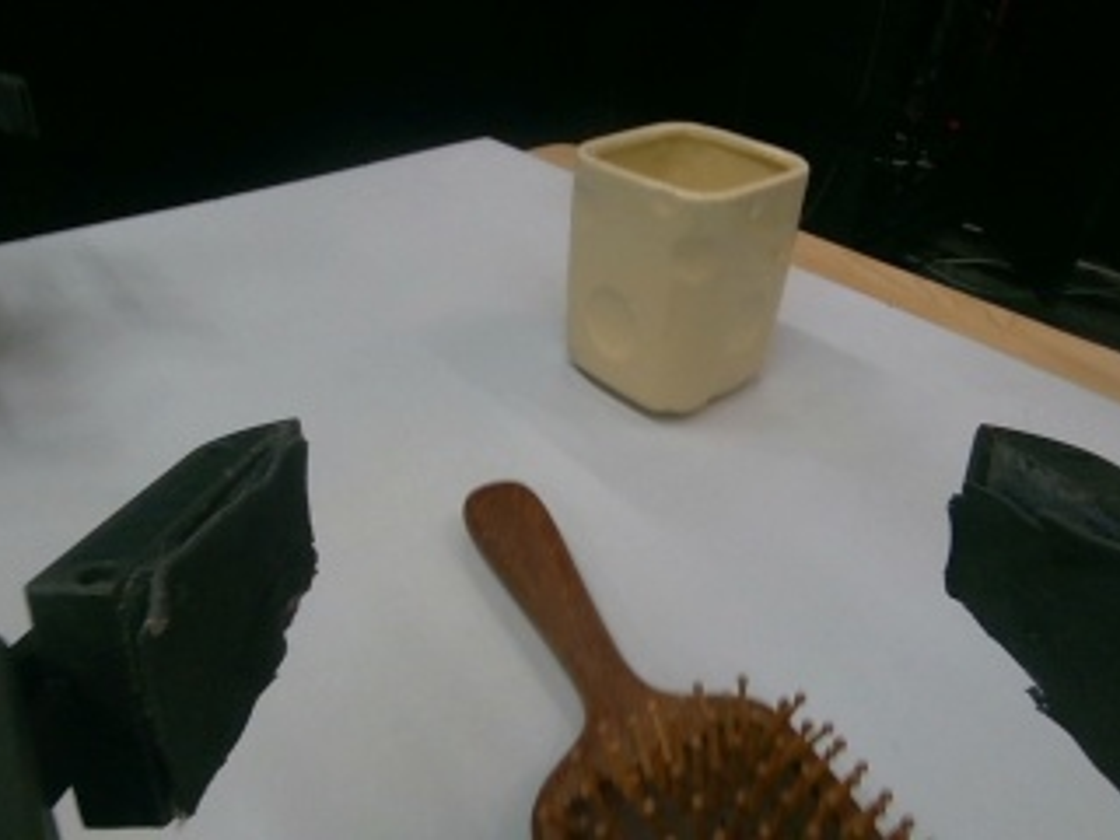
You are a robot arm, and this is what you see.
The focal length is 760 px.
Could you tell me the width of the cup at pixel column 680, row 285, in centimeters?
~9.7 cm
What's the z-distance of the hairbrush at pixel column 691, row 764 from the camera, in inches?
~7.7 in
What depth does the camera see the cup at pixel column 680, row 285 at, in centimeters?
~31.0 cm
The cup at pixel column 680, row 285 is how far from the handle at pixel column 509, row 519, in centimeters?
~11.8 cm
